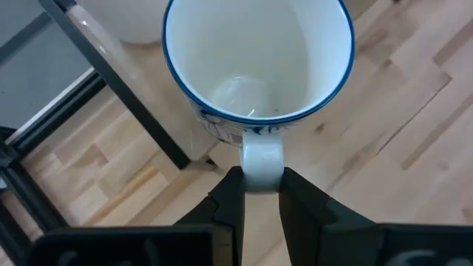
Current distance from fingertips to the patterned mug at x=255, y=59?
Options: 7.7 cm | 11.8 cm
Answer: 7.7 cm
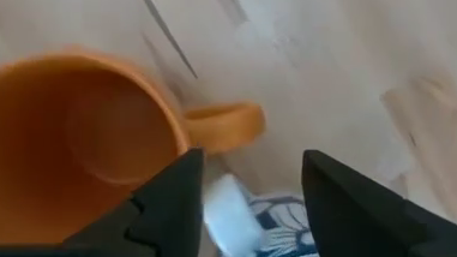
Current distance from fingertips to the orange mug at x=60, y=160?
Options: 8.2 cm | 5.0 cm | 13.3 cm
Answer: 13.3 cm
